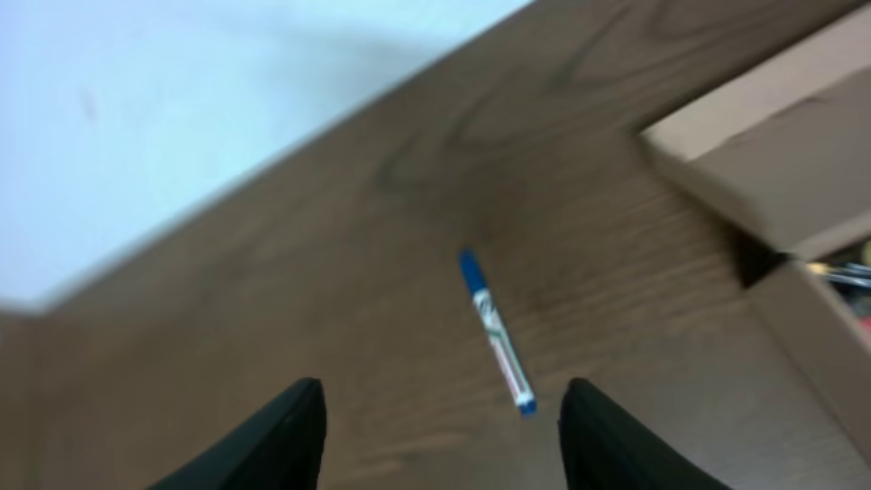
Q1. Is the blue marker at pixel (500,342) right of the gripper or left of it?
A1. Right.

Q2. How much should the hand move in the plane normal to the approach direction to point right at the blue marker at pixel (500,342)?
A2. Right by 49 millimetres and down by 150 millimetres.

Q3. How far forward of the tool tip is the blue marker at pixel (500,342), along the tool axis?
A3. 210 millimetres.

